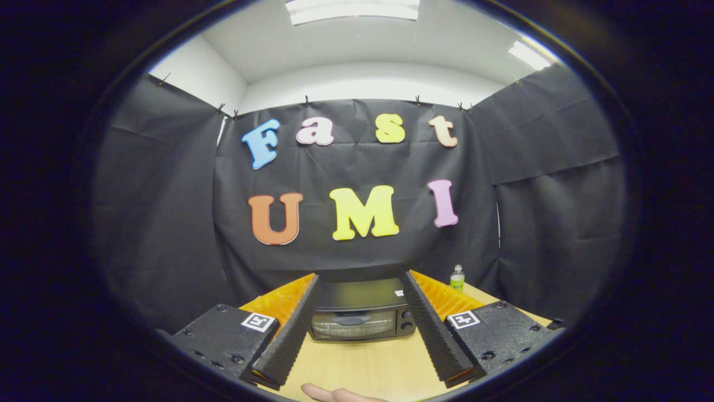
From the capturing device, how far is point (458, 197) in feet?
3.313

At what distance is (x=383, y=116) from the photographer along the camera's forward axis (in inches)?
44.99

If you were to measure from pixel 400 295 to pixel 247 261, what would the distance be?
806 mm

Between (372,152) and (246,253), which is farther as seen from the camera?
(372,152)

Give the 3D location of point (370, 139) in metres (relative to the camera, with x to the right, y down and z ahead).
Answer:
(0.053, -0.503, 1.084)

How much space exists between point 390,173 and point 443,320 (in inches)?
40.59

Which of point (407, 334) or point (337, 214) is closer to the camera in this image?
point (407, 334)

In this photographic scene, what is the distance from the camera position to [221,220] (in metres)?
0.817

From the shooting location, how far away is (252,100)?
3.857 ft

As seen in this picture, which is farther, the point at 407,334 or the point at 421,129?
the point at 421,129

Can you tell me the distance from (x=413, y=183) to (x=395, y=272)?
22.86 inches

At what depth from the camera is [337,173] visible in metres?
1.007

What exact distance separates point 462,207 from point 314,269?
932mm

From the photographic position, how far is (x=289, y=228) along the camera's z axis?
89.0 cm

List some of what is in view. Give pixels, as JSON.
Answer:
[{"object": "wooden table", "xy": [367, 363]}]

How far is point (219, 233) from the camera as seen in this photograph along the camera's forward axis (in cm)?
81.6

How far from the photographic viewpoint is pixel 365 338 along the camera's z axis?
1.341ft

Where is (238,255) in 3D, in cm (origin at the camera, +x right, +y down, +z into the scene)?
(-68.0, 30.0, 81.0)
